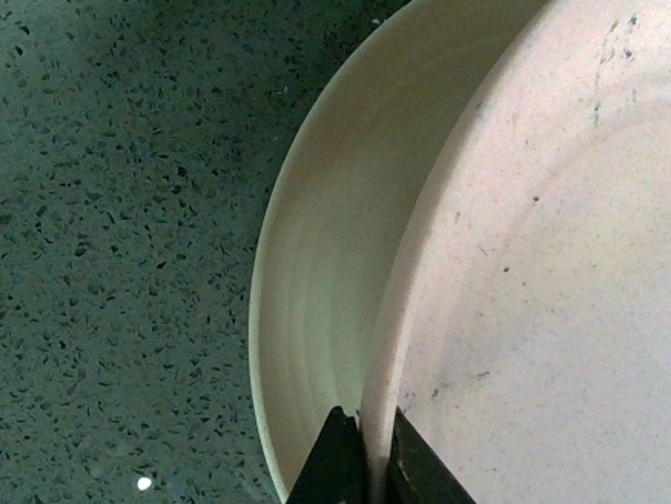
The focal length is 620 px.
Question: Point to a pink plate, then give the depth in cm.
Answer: (598, 309), 13.8 cm

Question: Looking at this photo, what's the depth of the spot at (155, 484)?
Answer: ~17.0 cm.

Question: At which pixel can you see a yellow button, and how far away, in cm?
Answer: Not in the image.

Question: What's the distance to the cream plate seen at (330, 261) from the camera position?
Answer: ~17.2 cm.

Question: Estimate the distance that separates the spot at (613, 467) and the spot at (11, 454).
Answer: ~15.4 cm.

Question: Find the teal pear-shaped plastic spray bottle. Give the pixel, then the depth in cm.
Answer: Not visible.

